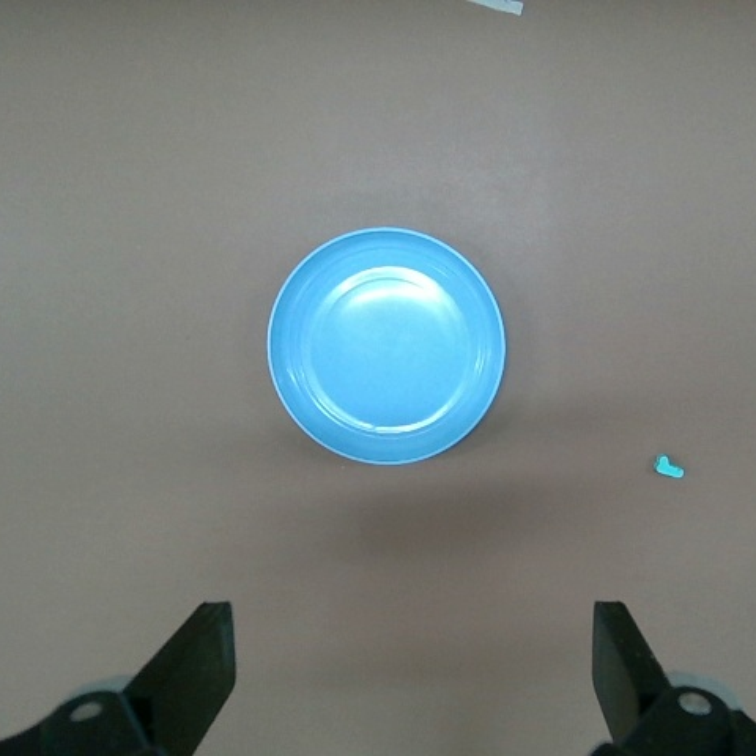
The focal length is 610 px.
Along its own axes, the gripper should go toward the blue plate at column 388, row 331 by 0.047 m to the left and 0.076 m up.
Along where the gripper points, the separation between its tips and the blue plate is 0.368 m.
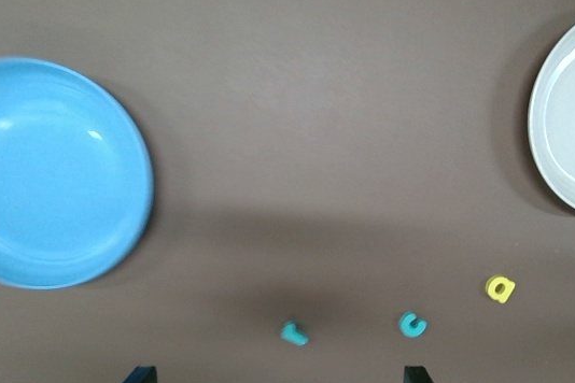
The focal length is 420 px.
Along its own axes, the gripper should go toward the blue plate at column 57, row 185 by 0.218 m to the left and 0.073 m up.
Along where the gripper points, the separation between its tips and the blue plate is 0.220 m.
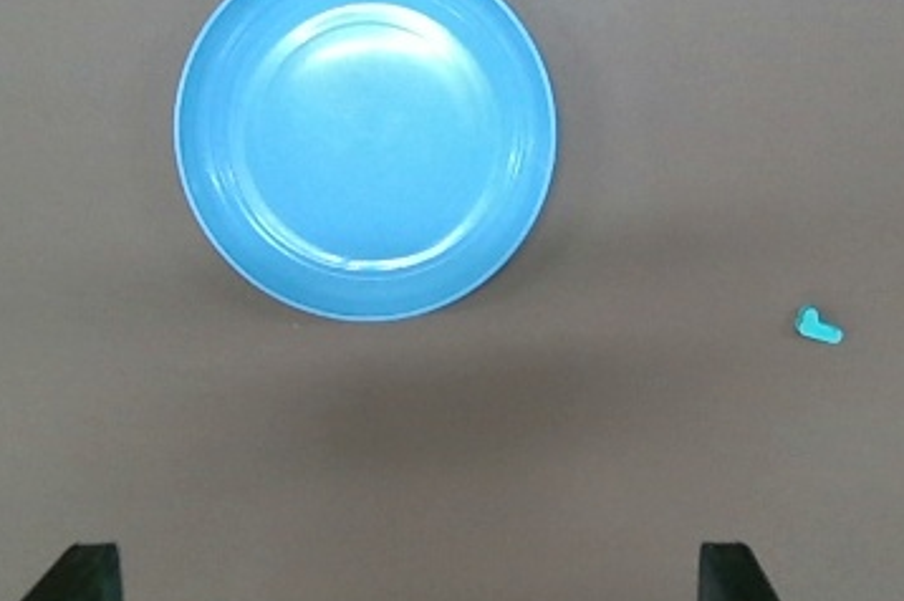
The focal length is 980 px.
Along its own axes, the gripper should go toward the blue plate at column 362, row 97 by 0.050 m to the left and 0.083 m up.
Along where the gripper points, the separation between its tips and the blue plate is 0.367 m.
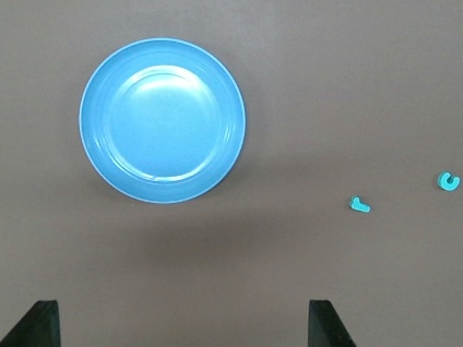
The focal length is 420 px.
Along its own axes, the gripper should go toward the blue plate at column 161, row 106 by 0.053 m to the left and 0.084 m up.
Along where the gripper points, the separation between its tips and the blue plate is 0.364 m.
